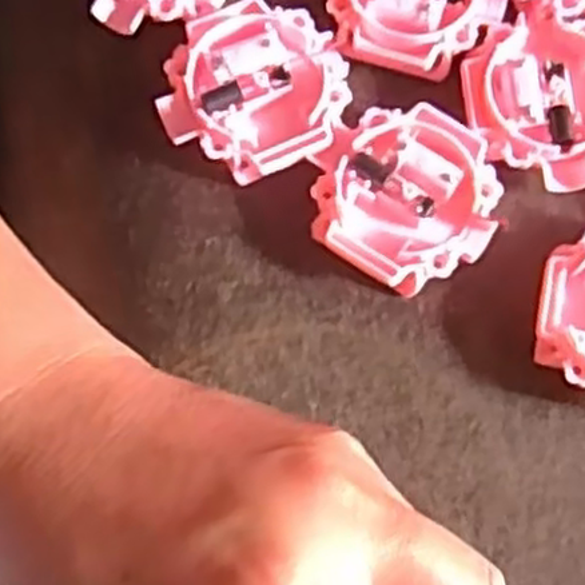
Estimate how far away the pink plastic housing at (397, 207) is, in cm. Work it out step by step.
Opposite edges: (415, 105), (414, 295)
Actual span ≈ 5.5 cm
Span in the image = √((415 - 414)² + (295 - 105)²) = 190 px
Focal length ≈ 960 px
Depth = focal length × actual span / span in the image = 960 × 5.5 / 190 = 27.8 cm
